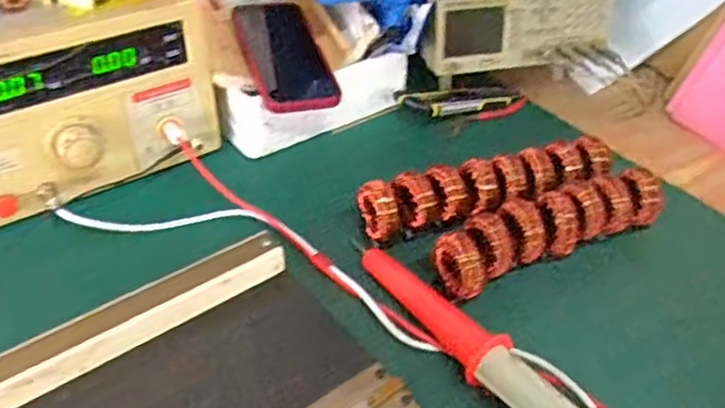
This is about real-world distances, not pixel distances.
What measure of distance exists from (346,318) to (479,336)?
0.108 metres

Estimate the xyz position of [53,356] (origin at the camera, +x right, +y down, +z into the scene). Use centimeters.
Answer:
(-21.5, 10.6, 49.3)

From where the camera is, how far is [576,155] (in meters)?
0.650

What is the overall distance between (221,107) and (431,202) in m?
0.249

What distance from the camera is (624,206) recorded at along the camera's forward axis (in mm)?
607

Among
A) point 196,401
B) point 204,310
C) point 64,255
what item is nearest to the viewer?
point 196,401

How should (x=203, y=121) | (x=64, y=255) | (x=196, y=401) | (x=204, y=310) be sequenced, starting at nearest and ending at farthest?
(x=196, y=401) → (x=204, y=310) → (x=64, y=255) → (x=203, y=121)

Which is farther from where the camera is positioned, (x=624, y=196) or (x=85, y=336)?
(x=624, y=196)

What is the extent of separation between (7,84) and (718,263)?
0.646 metres

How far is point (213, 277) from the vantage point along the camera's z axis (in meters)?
0.553

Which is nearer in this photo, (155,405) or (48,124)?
(155,405)

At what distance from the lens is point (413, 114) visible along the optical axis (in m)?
0.760

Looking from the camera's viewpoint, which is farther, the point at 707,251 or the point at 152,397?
the point at 707,251

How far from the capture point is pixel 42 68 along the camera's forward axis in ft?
1.901

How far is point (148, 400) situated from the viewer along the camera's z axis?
1.628ft

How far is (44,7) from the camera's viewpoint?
610mm

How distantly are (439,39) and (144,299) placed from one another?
42.4cm

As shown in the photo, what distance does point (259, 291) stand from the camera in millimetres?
565

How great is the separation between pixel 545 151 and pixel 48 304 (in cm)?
45.4

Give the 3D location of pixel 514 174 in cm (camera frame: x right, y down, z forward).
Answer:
(14.0, -2.7, 62.9)

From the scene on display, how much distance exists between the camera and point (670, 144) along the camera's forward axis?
30.52 inches

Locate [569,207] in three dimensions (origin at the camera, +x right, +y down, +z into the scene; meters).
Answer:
(0.180, 0.003, 0.591)

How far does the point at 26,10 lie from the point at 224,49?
7.57 inches
